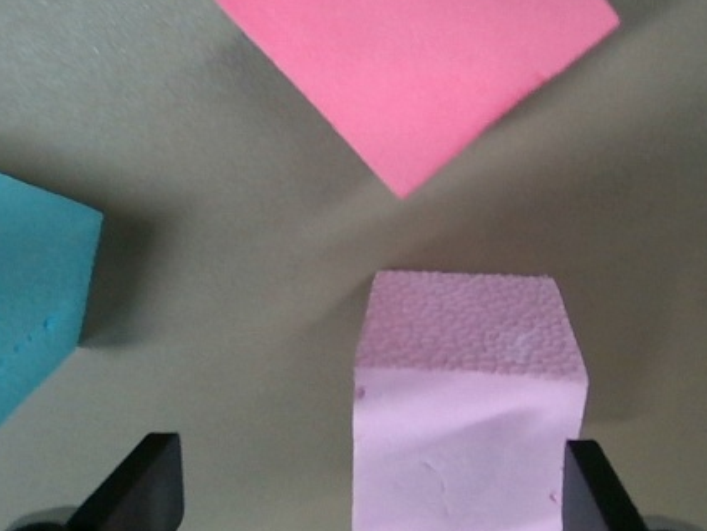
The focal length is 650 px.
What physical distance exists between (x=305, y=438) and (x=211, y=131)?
121 mm

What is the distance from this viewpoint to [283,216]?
216 millimetres

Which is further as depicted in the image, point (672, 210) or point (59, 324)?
point (59, 324)

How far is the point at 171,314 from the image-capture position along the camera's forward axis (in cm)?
23.8

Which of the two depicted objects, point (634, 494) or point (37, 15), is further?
point (634, 494)

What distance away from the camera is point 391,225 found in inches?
8.37

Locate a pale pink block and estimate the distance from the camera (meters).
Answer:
[461, 439], 0.174 meters

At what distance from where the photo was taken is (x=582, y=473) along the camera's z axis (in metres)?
0.13

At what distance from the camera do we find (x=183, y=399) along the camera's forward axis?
254 millimetres

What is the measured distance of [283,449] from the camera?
0.848ft

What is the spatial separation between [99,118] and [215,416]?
0.383ft

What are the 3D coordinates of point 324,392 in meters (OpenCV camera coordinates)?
(-0.010, 0.047, 0.245)

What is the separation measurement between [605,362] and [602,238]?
4.8 centimetres

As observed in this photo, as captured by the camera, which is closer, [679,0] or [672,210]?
[679,0]

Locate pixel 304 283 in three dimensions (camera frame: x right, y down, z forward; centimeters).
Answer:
(-1.6, 0.6, 22.6)

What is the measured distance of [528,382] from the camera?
16.4 cm

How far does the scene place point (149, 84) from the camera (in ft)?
0.66

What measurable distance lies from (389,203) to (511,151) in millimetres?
42
